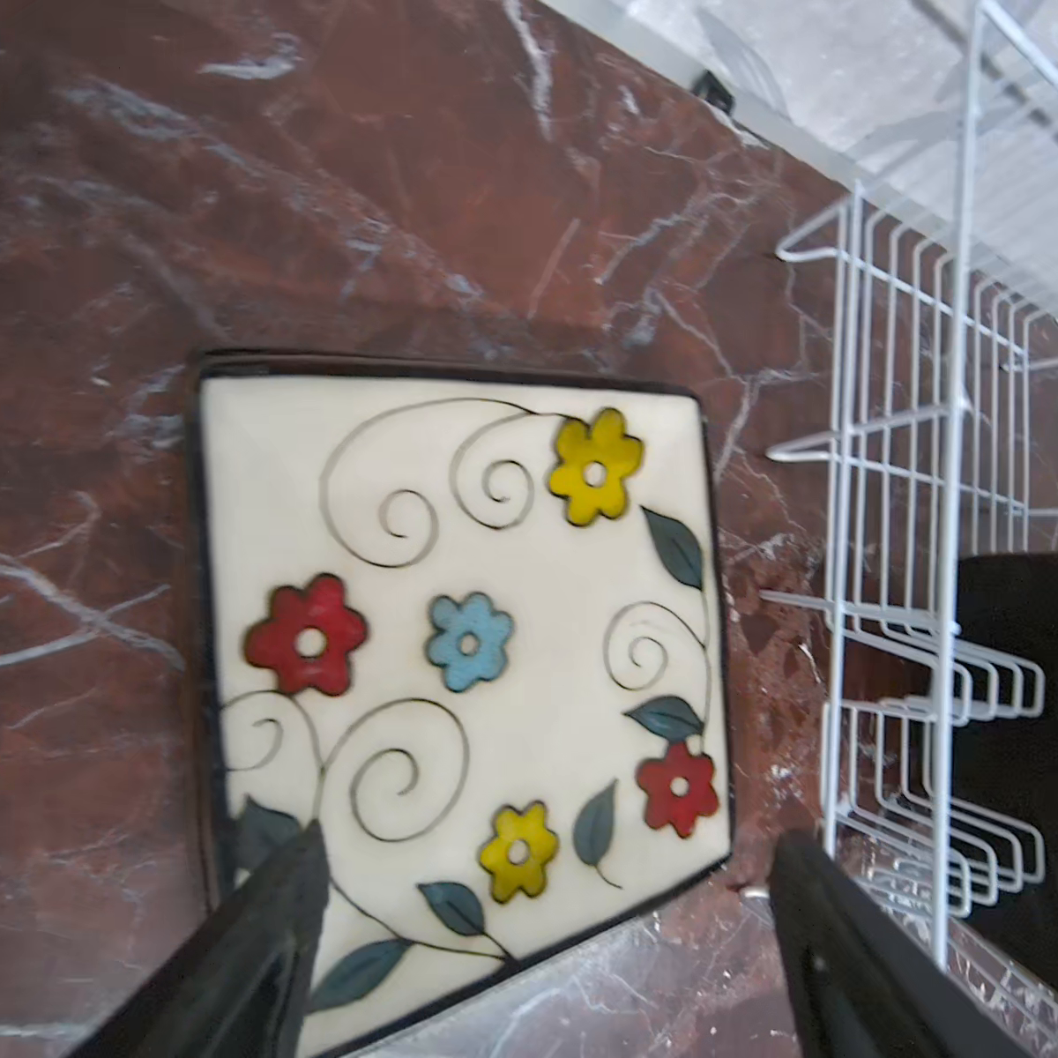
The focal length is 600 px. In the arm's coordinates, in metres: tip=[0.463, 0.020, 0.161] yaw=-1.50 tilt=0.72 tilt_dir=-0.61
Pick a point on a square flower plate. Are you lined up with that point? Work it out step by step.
Square flower plate: at (465, 692)
Where the gripper would land if lowered vertically: (359, 709)
Gap right in the picture: about 0.040 m
Gap up in the picture: about 0.001 m
Picture right, in the arm's axes = (cos(yaw), sin(yaw)) = (cos(-1.50), sin(-1.50)) = (0.071, -0.997)
Picture up, in the arm's axes = (-sin(yaw), cos(yaw)) = (0.997, 0.071)
Move = gap right * picture right + gap up * picture up = 0.040 * (0.071, -0.997) + 0.001 * (0.997, 0.071) = (0.004, -0.040) m
Goal = tip + move = (0.463, 0.020) + (0.004, -0.040) = (0.467, -0.020) m
Distance to move = sqrt(0.004^2 + (-0.040)^2) = 0.040 m
Lined up (within 0.02 m)? 0.040 >= 0.02, so no
